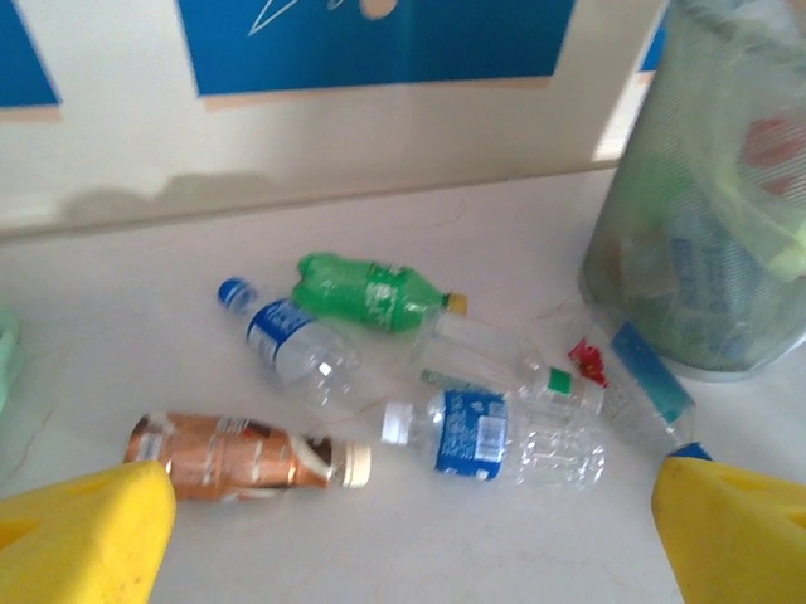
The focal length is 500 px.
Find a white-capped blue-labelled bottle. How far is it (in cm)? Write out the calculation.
Pixel: (476, 434)
Edge pixels: (384, 418), (603, 457)
Apparent span = sqrt((603 - 384)^2 + (457 - 418)^2) = 222 px
Real span: about 16.1 cm
Depth = focal length * real span / apparent span = 500 * 16.1 / 222 = 36.3 cm
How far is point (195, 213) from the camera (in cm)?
59.9
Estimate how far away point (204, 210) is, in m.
0.60
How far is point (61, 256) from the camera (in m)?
0.52
